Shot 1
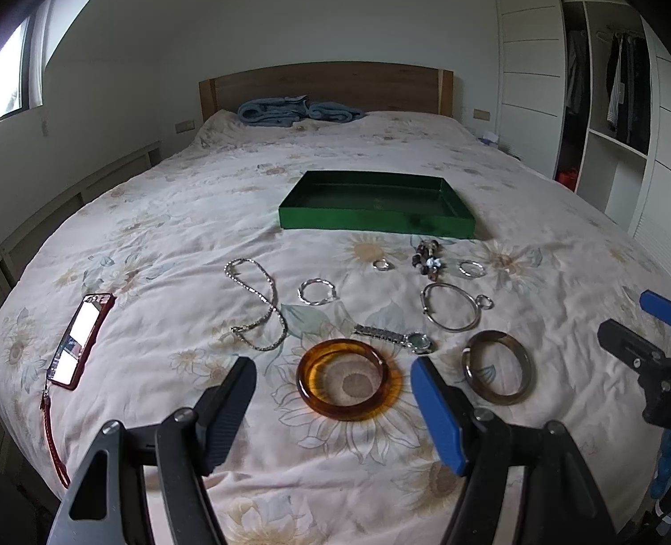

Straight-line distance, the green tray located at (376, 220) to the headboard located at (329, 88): 1.71 metres.
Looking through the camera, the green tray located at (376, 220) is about 0.39 metres away.
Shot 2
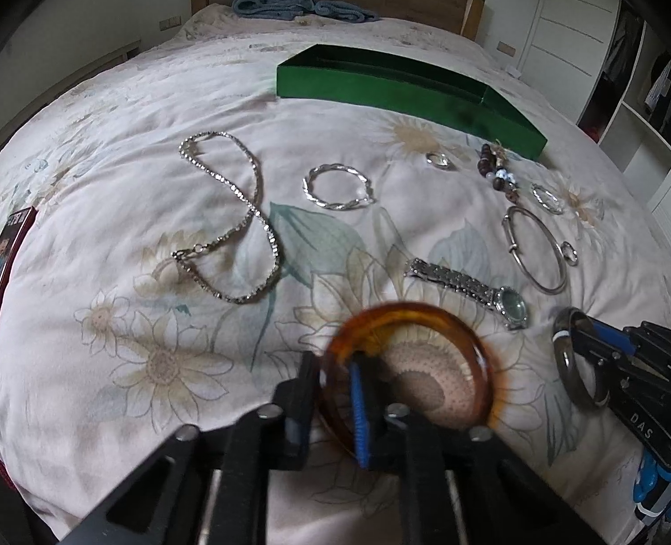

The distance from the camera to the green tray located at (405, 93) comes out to 0.21 metres.
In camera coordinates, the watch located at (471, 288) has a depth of 0.13 metres.
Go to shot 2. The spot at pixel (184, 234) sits 0.13 metres from the camera.
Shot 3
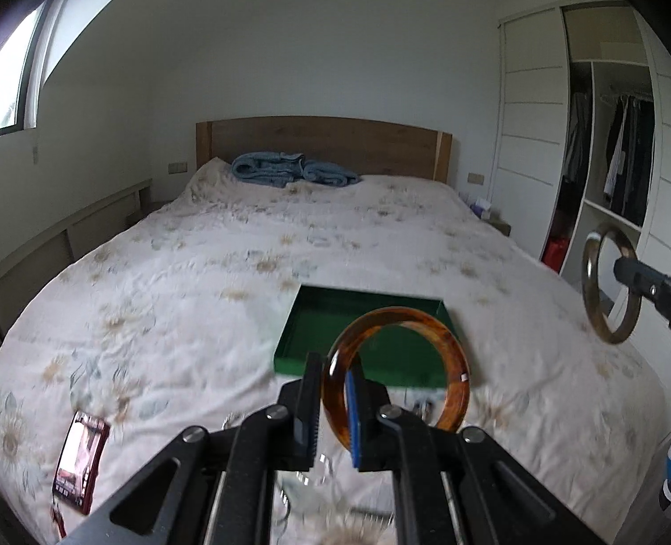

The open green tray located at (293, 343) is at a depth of 0.45 metres.
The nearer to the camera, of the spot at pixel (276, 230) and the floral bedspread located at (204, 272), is the floral bedspread located at (204, 272).
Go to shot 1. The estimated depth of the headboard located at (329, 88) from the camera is 1.59 metres.
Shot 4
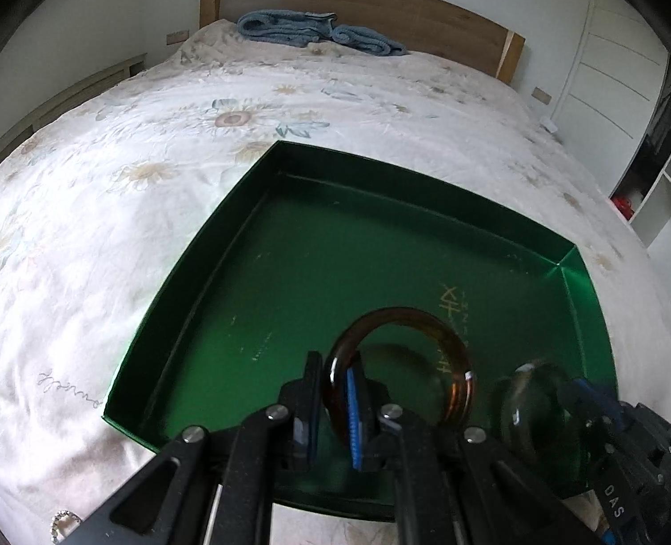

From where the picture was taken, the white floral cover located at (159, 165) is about 0.22 metres away.
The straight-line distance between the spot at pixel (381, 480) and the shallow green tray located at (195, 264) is 0.14 metres.
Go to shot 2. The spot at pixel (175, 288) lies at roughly 0.11 metres from the camera.
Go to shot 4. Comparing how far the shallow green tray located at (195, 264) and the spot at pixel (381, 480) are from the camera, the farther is the shallow green tray located at (195, 264).
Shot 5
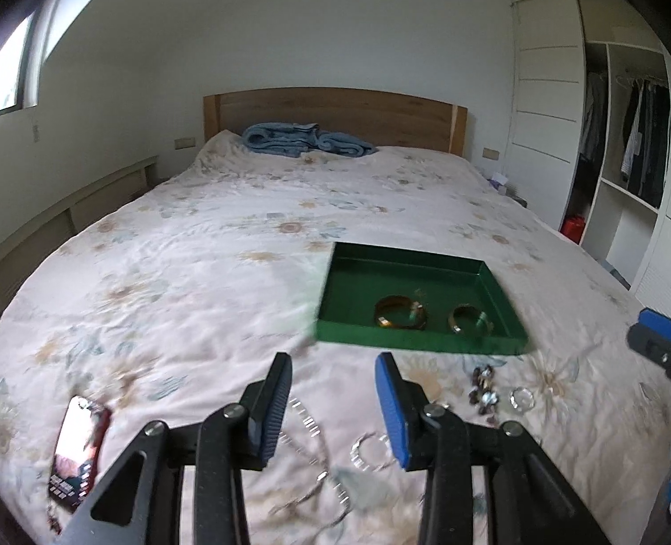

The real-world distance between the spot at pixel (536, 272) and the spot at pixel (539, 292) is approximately 0.10 metres.
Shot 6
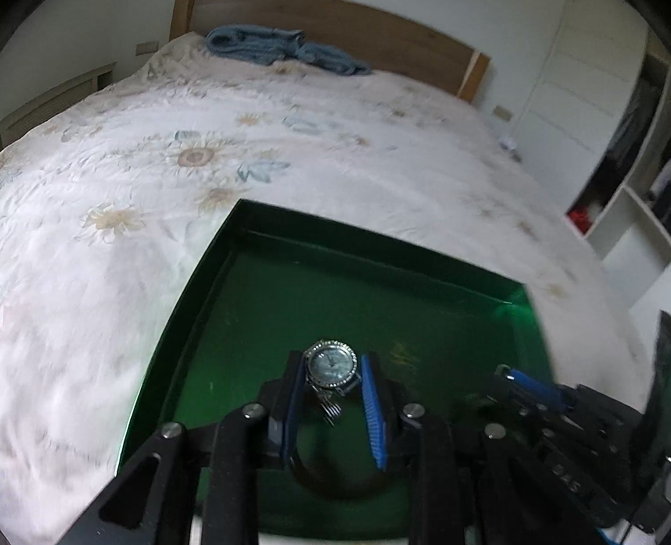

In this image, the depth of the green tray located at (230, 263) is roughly 0.20 metres.
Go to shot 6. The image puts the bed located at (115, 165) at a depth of 0.27 metres.
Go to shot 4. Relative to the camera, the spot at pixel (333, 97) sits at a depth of 0.41 metres.
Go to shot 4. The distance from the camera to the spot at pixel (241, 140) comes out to 0.26 metres.
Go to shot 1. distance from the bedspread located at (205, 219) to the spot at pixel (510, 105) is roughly 2.33 metres
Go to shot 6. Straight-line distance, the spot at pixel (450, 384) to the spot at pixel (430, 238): 0.17 metres.
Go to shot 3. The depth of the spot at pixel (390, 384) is 0.37 metres.
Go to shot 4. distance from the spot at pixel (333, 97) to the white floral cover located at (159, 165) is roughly 0.33 metres
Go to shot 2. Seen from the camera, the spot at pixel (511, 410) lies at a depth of 0.09 metres.
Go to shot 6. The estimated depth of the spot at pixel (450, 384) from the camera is 0.18 metres.
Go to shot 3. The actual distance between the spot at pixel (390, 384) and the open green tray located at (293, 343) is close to 0.18 metres.
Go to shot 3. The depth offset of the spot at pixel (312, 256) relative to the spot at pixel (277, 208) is -0.46 metres.
